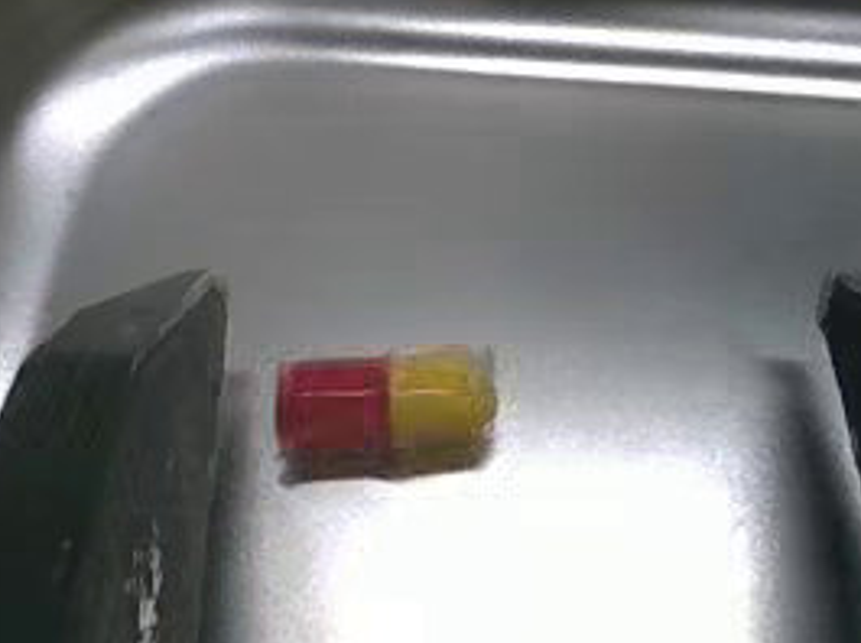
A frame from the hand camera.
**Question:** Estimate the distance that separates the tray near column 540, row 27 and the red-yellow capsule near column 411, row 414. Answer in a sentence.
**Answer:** Between the tray near column 540, row 27 and the red-yellow capsule near column 411, row 414, the distance is 4.7 cm.

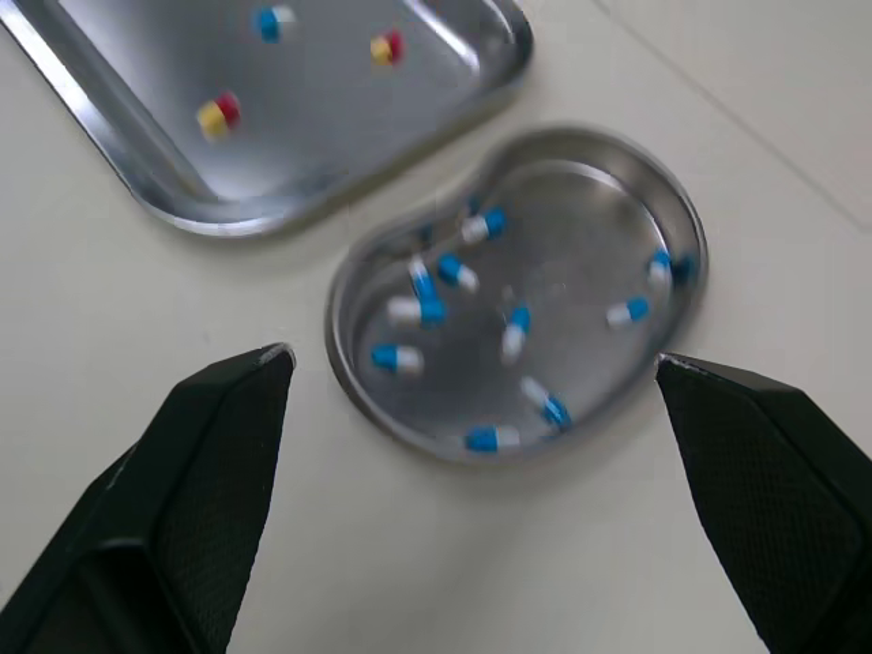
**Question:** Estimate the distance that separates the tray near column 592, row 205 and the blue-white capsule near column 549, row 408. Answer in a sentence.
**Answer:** Between the tray near column 592, row 205 and the blue-white capsule near column 549, row 408, the distance is 10.4 cm.

